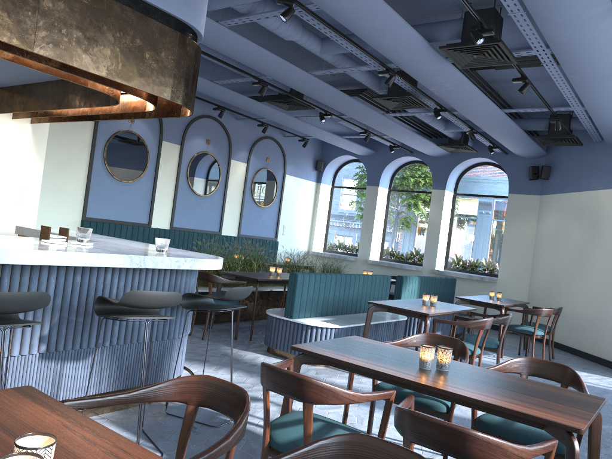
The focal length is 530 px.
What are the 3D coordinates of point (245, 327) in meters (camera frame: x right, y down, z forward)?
(-0.83, 1.35, 7.25)

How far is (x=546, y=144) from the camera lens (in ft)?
29.1

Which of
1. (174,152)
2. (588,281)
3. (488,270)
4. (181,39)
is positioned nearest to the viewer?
(181,39)

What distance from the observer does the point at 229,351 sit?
5.76 metres

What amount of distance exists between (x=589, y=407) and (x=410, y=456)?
1329 mm

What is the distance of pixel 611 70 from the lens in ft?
17.5

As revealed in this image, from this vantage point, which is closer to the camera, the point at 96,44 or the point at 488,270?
the point at 96,44

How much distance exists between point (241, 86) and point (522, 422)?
8.38 m

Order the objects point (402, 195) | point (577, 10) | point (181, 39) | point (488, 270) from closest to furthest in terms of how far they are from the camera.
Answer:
1. point (181, 39)
2. point (577, 10)
3. point (488, 270)
4. point (402, 195)

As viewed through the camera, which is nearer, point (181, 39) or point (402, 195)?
point (181, 39)

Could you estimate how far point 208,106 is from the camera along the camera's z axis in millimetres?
10045

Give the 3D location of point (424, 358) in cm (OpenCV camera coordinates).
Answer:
(61, 67, 273)

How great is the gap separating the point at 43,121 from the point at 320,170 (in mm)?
7902

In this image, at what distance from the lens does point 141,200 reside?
9048 millimetres

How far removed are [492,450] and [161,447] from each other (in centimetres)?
210

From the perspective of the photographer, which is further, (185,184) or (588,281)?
(185,184)

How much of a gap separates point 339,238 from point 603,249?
20.5ft

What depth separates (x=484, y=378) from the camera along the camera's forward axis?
2701 millimetres

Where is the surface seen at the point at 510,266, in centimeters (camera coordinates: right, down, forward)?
(397, 71, 1028)

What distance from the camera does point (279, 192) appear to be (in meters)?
12.0

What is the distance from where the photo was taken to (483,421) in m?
2.97

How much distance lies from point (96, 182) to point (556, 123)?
6884mm

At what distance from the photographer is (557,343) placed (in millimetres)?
8976
